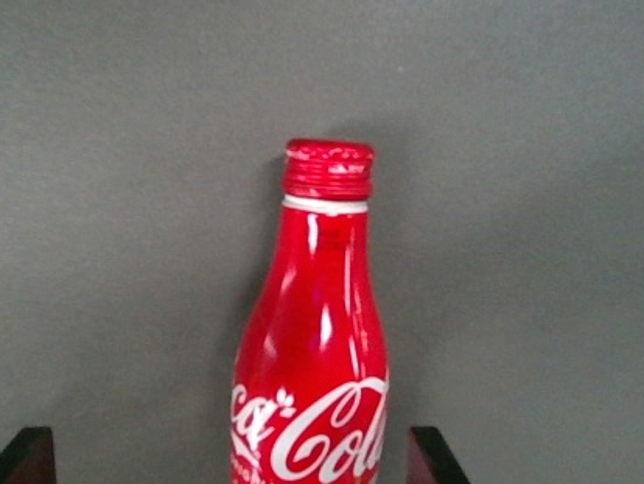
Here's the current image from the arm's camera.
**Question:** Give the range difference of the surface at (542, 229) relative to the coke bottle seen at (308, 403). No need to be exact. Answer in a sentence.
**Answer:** It's 0.05 m deeper.

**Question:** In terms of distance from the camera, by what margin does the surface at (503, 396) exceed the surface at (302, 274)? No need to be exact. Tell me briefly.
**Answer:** Approximately 0.06 m.

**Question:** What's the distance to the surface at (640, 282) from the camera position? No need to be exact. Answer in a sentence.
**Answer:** It's 0.23 m away.

